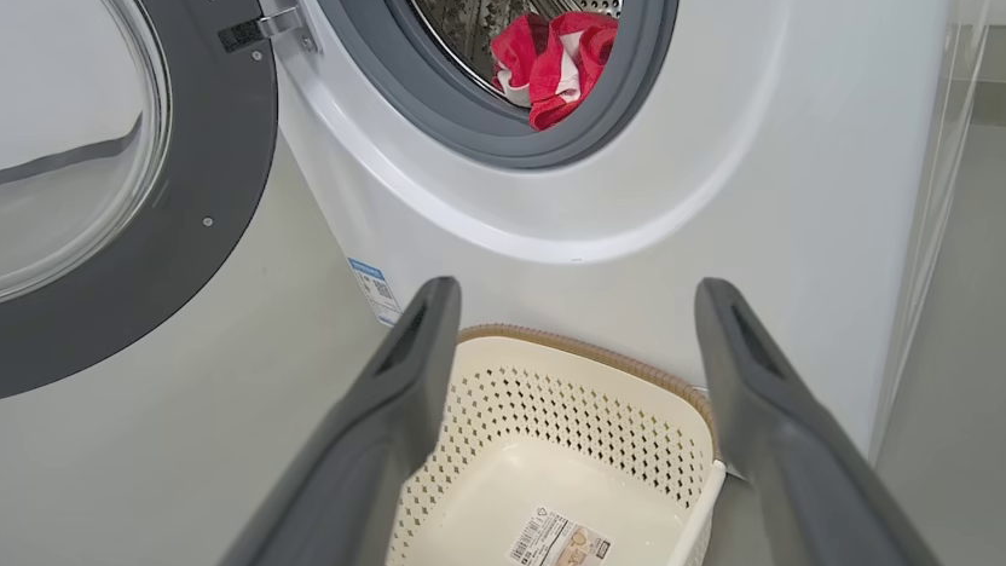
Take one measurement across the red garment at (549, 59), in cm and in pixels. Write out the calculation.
True size ≈ 9.7 cm
Opposite edges: (508, 97), (599, 15)
Size in pixels = √((599 − 508)² + (97 − 15)²) = 122 px
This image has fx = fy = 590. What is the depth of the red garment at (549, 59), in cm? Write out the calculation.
Distance = focal length × true size ÷ size in pixels = 590 × 9.7 ÷ 122 = 46.9 cm
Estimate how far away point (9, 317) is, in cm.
40.6
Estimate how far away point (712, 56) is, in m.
0.300
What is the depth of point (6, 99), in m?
0.389
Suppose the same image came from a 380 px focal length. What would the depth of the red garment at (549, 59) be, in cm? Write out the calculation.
Distance = focal length × true size ÷ size in pixels = 380 × 9.7 ÷ 122 = 30.2 cm
